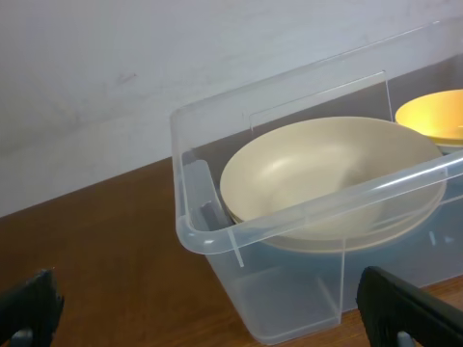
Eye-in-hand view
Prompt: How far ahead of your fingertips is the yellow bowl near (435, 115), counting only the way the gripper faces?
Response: roughly 293 mm

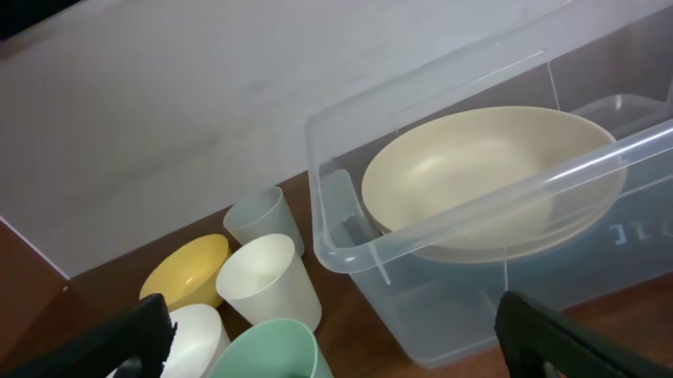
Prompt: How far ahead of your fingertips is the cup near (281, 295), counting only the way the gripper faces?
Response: roughly 135 mm

